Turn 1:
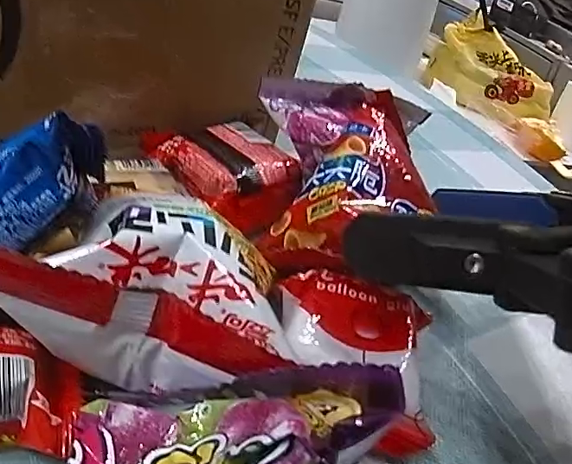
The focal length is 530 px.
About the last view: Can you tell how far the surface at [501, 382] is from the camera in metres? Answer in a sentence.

The estimated depth of the surface at [501, 382] from the camera is 0.228 m.

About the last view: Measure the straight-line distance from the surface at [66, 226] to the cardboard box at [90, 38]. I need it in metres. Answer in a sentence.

A string stretched from the surface at [66, 226] to the cardboard box at [90, 38] would measure 0.117 m.

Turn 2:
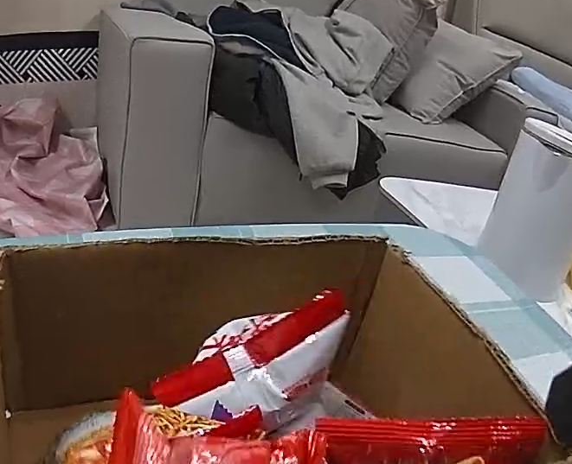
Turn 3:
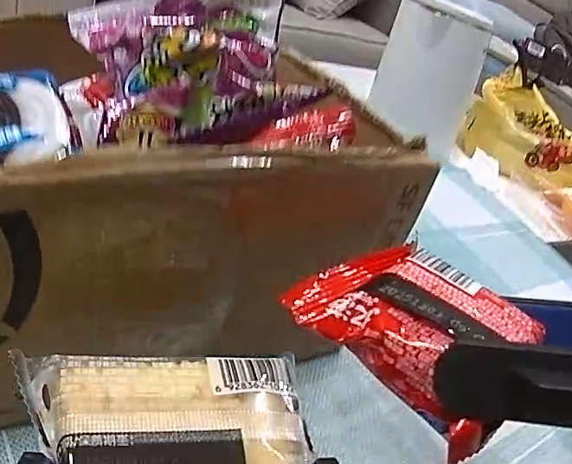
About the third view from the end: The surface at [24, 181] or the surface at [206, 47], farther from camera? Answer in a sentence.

Of the surface at [24, 181] and the surface at [206, 47], the one sitting further away is the surface at [206, 47].

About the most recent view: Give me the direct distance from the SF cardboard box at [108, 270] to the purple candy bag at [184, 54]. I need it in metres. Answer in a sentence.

In the real scene, the SF cardboard box at [108, 270] and the purple candy bag at [184, 54] are separated by 0.105 m, point to point.

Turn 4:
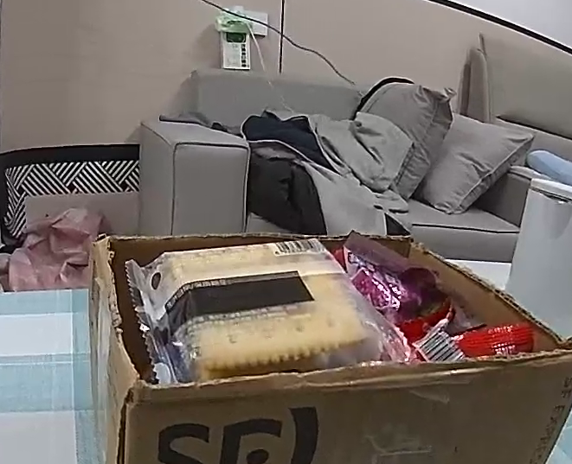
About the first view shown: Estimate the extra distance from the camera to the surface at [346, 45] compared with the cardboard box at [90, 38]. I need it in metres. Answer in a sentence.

The difference in camera distance, the surface at [346, 45] minus the cardboard box at [90, 38], is 0.446 m.

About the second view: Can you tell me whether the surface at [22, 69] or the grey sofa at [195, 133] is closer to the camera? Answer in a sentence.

Between the surface at [22, 69] and the grey sofa at [195, 133], the one closer to the camera is the grey sofa at [195, 133].

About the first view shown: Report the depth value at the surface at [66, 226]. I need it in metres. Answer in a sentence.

The surface at [66, 226] lies at roughly 0.141 m from the camera.

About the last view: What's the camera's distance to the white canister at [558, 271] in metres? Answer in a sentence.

Measured from the camera, the white canister at [558, 271] is 0.776 m away.

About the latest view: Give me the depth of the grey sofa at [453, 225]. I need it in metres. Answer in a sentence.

The photo places the grey sofa at [453, 225] at a depth of 1.711 m.

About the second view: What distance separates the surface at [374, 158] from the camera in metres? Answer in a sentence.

The range from the camera to the surface at [374, 158] is 1.478 m.

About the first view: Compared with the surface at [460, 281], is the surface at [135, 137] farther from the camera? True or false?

true

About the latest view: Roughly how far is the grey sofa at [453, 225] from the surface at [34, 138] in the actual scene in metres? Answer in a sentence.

The real-world distance between the grey sofa at [453, 225] and the surface at [34, 138] is approximately 1.578 m.

